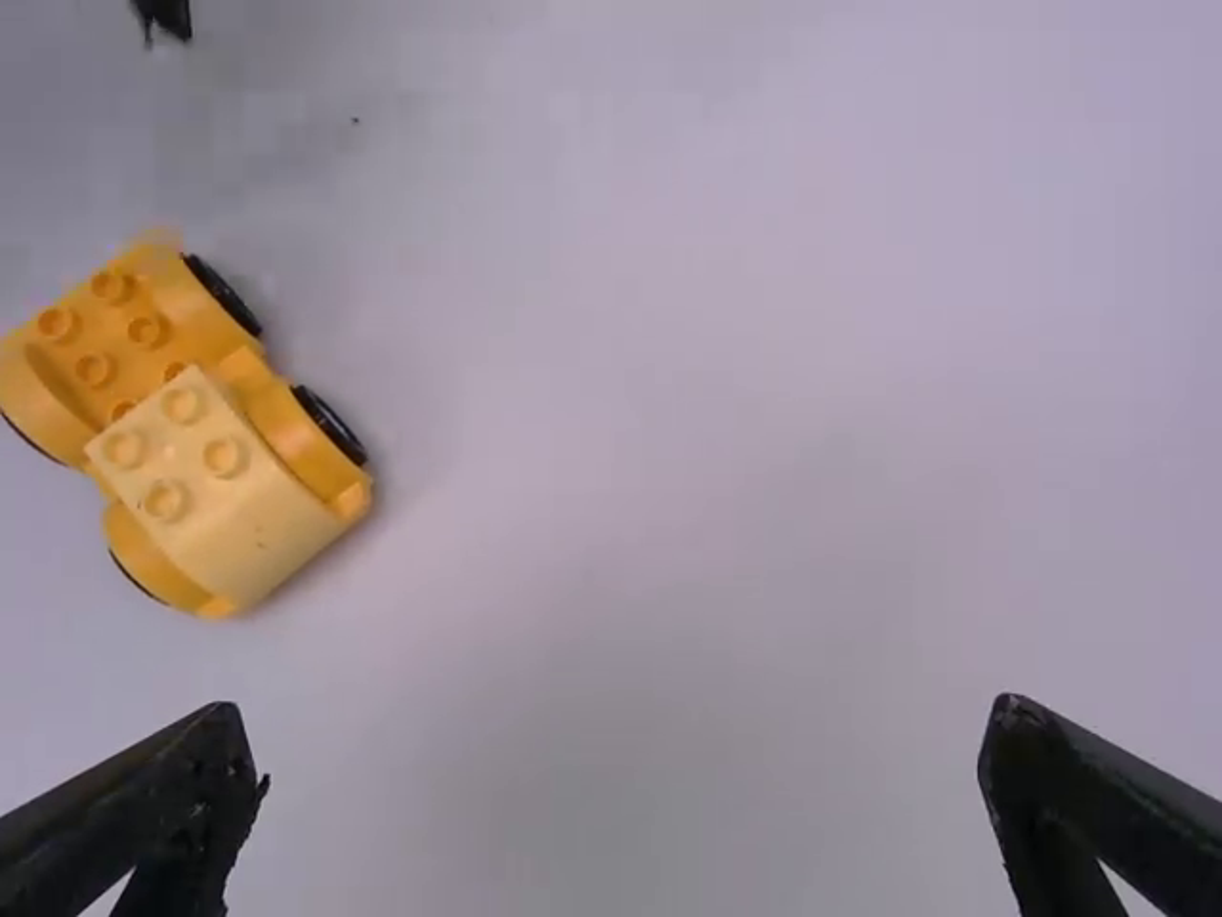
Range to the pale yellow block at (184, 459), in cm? Approximately 17.1 cm
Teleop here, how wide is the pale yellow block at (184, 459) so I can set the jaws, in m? Approximately 0.032 m
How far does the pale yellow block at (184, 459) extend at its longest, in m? Approximately 0.053 m
